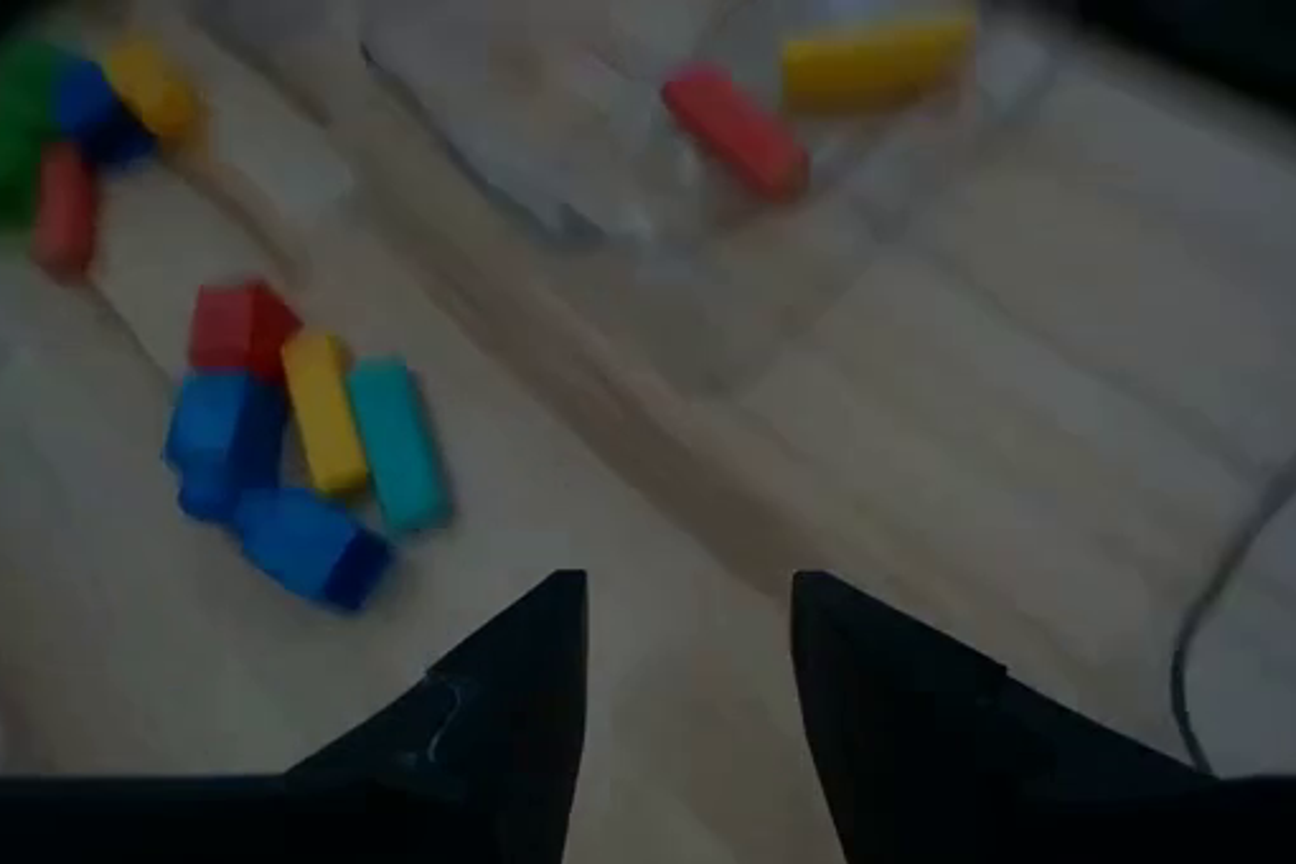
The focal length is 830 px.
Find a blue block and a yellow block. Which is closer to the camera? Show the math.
Blue block: pixel (313, 547), depth ≈ 29.8 cm
Yellow block: pixel (313, 354), depth ≈ 35.0 cm
Compare the depths: 29.8 < 35.0
Closer to the camera: blue block
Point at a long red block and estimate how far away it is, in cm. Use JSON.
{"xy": [64, 217], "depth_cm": 42.3}
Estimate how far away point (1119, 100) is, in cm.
32.8
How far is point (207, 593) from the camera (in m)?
0.34
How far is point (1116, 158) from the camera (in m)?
0.32
